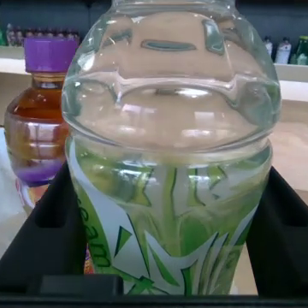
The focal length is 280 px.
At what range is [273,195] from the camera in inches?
3.67

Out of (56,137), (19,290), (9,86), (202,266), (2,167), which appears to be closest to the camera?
(19,290)

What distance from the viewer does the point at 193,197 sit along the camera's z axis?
0.239ft

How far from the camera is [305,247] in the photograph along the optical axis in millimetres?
73

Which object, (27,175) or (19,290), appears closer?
(19,290)

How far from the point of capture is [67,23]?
185.3 cm

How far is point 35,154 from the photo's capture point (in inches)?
6.14

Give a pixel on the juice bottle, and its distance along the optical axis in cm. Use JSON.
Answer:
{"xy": [37, 128], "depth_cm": 15.4}

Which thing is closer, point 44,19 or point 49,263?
point 49,263

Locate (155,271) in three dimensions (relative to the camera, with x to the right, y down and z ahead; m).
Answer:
(0.000, 0.035, 0.085)

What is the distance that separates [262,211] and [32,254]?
2.67 inches

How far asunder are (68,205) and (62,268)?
0.079 feet

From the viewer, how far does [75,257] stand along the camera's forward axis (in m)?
0.078

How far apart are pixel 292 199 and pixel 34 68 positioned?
0.141 meters

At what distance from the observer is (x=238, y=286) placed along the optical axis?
28.1 centimetres

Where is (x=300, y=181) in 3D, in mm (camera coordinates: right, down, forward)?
(226, 43, 441)

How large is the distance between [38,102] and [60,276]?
0.120 meters

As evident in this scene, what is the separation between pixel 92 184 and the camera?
0.249ft
